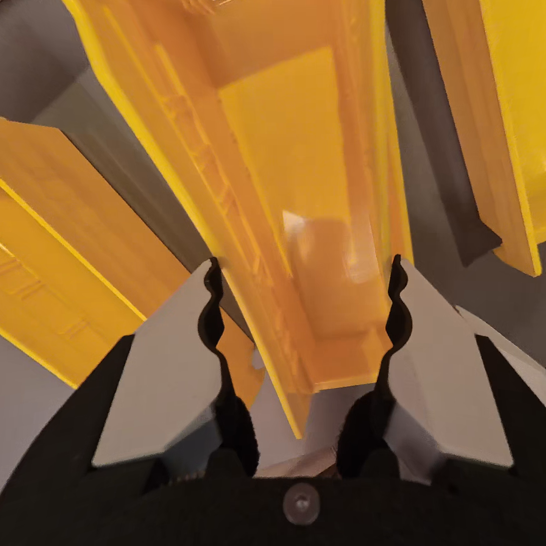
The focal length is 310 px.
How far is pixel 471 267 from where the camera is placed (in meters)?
0.28

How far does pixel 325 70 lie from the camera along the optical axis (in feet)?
0.64

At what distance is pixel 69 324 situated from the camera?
28.8 centimetres

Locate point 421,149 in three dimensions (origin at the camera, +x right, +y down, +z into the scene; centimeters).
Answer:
(12.5, -10.2, 24.7)

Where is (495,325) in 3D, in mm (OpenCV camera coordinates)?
(241, 56, 301)

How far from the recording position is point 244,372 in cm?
30.4

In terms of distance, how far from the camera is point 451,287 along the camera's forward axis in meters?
0.29

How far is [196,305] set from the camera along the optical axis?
10.4 cm

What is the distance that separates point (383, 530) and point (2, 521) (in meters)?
0.06

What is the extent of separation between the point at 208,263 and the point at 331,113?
143 mm

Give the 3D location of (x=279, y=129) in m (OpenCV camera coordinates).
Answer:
(0.006, -0.097, 0.216)

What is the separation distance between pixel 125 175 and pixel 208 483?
0.29 meters

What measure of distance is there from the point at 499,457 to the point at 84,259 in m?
0.24

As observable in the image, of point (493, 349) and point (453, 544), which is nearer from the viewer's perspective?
point (453, 544)

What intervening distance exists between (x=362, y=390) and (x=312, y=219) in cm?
23.8

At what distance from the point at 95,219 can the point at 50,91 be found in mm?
113

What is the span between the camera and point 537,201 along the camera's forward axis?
0.770ft

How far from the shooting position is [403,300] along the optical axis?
99mm

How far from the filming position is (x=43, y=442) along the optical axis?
66 millimetres
